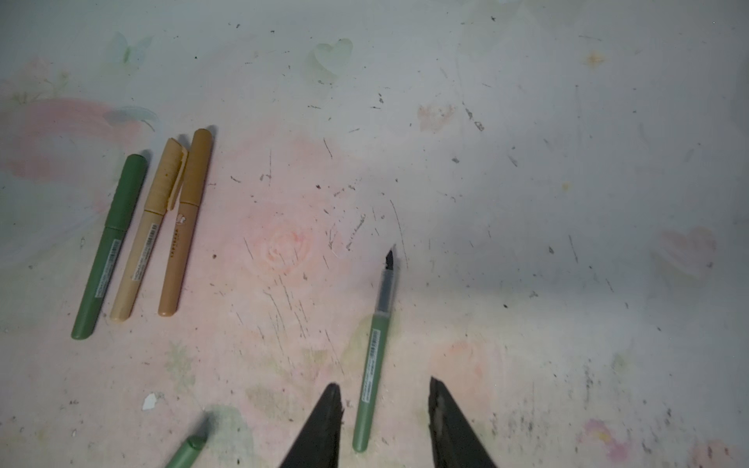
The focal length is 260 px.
Q1. Splitting the image down the middle, would the left piece hold less or more of the tan pen at (196, 169) than the right piece?
Options: less | more
A1. more

Q2. If the gripper and the green pen at (136, 164) were listed in the camera's left-to-right order, would the green pen at (136, 164) come first?
Options: yes | no
A2. yes

Q3. When adding a border on one side to centre the tan pen at (196, 169), which side gets the border, left or right?
Options: right | left
A3. left

Q4. Suppose two copies of the green pen at (136, 164) slid sideways at the same speed in opposite directions. Which way, right or left, is the one that exits the photo first going?
Options: left | right
A4. left

